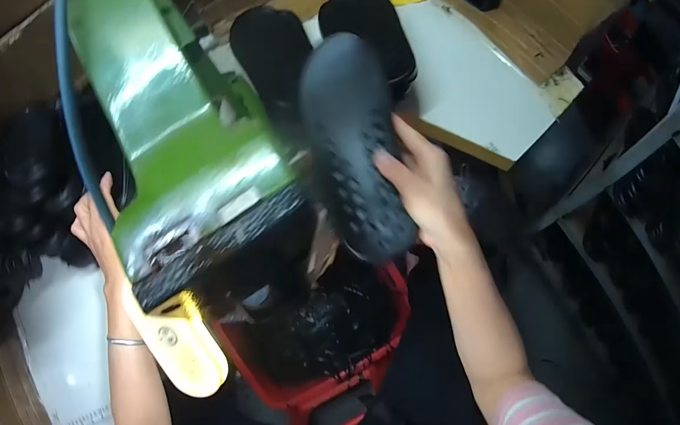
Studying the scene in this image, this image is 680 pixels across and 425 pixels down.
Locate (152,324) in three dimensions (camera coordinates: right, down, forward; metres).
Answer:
(-0.101, 0.065, 0.174)

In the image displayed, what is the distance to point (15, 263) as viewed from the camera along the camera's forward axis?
380 millimetres

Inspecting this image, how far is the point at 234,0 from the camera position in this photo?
0.579m

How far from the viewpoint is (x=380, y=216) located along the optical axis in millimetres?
363

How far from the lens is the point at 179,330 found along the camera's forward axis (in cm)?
17.4

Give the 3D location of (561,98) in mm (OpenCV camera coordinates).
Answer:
(402, -185, 530)

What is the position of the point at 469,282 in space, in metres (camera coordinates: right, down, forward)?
(0.130, 0.073, 0.342)

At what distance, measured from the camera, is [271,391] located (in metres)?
0.931

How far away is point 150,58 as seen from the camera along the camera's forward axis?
163 millimetres

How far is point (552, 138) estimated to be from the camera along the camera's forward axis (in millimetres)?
1310

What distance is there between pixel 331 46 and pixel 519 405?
444 mm

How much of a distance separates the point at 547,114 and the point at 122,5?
60.9 centimetres

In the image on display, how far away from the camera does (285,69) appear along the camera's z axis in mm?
533

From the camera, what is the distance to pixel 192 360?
0.576ft

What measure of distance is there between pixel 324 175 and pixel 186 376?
26.3 centimetres

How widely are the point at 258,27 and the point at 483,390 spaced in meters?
0.626
